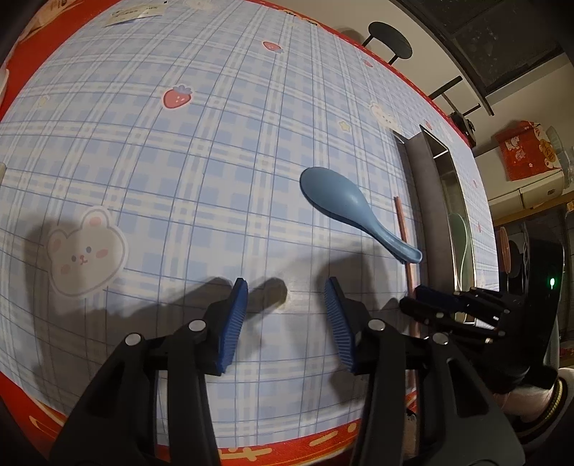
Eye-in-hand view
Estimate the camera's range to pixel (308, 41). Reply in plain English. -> Looking through the camera, pixel (308, 41) is about 10.1 inches away.
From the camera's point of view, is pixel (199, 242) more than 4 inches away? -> yes
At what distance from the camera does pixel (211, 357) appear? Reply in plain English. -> Along the camera's viewing axis, pixel (211, 357) is 2.5 inches out.
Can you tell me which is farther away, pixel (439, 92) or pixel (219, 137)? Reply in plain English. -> Comparing pixel (439, 92) with pixel (219, 137), the object at greater depth is pixel (439, 92).
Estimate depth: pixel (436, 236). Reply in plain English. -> In camera coordinates, pixel (436, 236) has a depth of 8.8 inches.
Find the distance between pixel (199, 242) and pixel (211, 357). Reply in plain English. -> The distance separating pixel (199, 242) and pixel (211, 357) is roughly 3.3 inches.
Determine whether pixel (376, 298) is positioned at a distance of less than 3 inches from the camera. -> no
